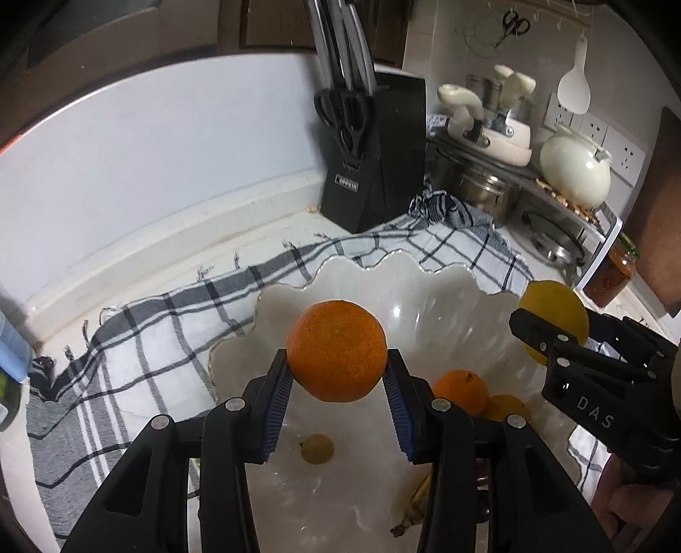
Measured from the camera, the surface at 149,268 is 28 cm away.
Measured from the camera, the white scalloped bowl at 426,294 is 24 cm away.
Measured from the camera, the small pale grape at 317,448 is 17 cm away.
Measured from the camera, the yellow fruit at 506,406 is 16 cm away.
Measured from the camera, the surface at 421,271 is 24 cm away.
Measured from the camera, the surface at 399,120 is 26 cm away.
